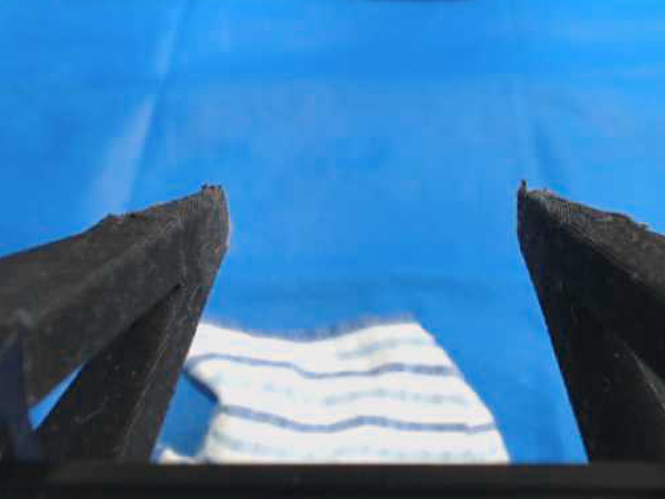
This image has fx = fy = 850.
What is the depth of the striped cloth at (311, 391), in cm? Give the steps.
Real size ≈ 14.0 cm
Edge pixels: (210, 391), (472, 391)
Size in pixels = 472 − 210 = 262 px
Depth = focal length × real size / size in pixels = 850 × 14.0 / 262 = 45.4 cm
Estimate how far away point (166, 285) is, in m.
0.133
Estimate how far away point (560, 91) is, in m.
0.631
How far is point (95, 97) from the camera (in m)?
0.656
